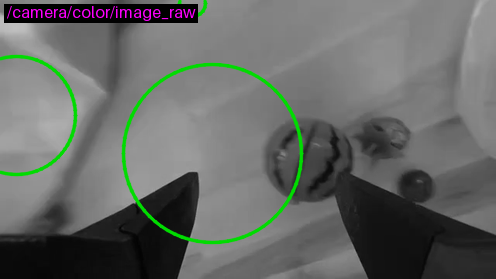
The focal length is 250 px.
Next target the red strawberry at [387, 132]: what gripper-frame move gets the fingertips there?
right: 88 millimeters, then up: 0 millimeters, then forward: 74 millimeters
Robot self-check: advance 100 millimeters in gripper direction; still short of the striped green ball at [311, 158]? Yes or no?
no
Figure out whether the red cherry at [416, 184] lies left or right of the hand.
right
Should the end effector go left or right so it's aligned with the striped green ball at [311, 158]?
right
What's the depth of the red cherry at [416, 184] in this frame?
approximately 197 millimeters
